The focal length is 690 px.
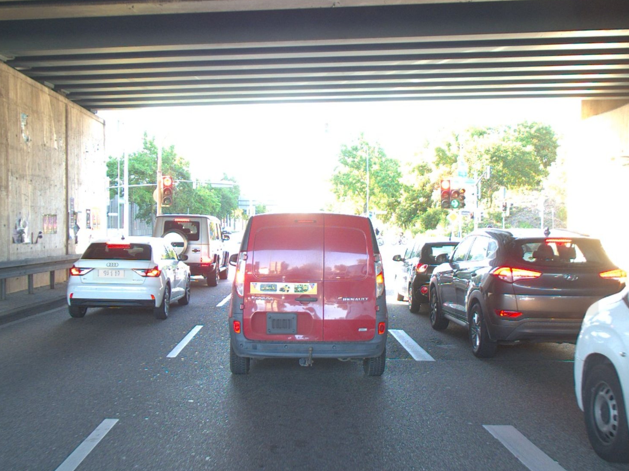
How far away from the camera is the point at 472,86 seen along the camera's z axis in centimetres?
1855

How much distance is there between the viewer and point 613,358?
5.03 m

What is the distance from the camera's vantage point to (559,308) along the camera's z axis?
325 inches

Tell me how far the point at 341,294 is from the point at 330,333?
1.32 feet

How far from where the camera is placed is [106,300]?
38.7 ft

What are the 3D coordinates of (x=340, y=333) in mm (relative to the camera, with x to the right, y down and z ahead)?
(271, 985, 7266)

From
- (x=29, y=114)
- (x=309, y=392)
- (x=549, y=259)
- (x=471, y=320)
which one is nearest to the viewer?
(x=309, y=392)

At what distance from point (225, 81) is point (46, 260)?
676cm

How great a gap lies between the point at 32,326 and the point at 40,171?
6.46 m

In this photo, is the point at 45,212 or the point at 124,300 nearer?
the point at 124,300

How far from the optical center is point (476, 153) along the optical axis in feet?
239

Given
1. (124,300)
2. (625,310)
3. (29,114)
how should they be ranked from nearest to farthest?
(625,310), (124,300), (29,114)

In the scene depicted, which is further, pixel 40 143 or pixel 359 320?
pixel 40 143

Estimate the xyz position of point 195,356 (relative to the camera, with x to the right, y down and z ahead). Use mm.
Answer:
(-1509, 1471, 8773)

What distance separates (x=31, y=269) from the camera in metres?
13.8

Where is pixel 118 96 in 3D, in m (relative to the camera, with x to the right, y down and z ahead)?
(-5.61, -3.78, 19.75)

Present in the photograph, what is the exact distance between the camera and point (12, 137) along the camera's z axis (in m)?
14.9

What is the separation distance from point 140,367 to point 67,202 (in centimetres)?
1186

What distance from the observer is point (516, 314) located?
8.31 meters

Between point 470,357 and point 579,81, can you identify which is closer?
point 470,357

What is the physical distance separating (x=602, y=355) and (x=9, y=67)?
13635 mm

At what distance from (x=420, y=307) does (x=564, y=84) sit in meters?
8.00

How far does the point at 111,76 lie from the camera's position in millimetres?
17578
